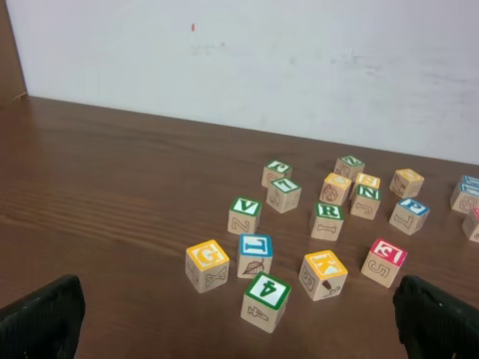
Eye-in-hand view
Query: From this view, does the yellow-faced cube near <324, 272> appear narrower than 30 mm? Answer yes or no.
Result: No.
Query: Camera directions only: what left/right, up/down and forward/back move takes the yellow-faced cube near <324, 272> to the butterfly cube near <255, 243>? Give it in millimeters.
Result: left 60, up 21, forward 22
